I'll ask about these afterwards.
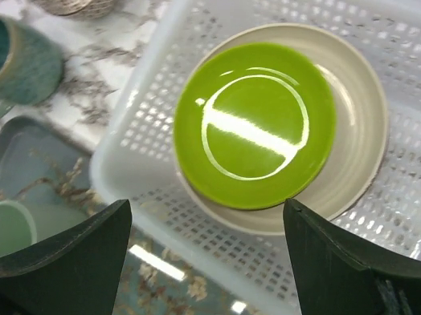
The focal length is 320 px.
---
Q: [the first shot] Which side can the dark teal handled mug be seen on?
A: Left
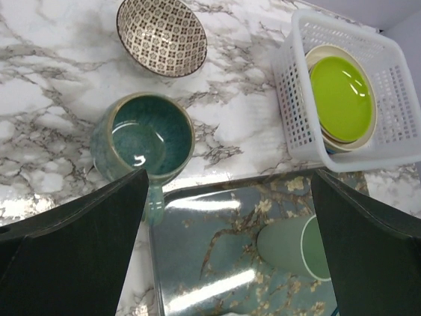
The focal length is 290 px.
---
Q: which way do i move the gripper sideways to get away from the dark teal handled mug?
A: Right
